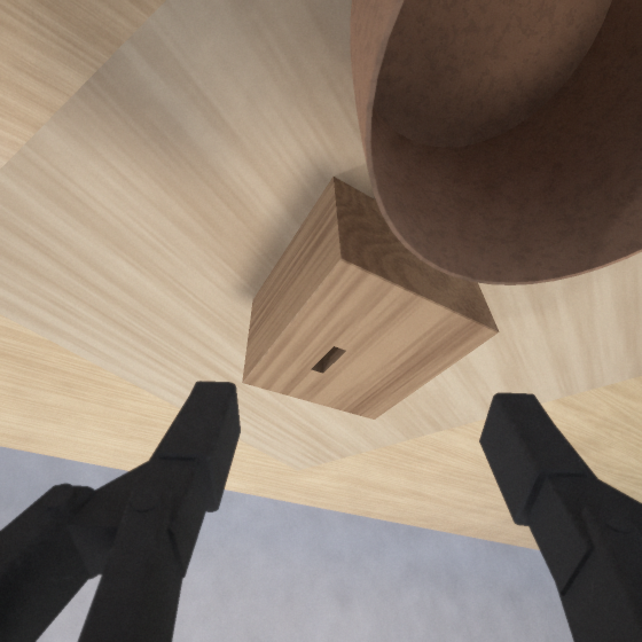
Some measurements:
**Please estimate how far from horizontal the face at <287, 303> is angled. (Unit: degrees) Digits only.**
90

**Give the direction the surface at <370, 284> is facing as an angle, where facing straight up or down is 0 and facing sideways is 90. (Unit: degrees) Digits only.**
0

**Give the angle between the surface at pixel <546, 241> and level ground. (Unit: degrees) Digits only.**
89

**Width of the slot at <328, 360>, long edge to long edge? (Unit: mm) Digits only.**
7

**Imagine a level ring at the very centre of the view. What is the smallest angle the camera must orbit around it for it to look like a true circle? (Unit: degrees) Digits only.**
48

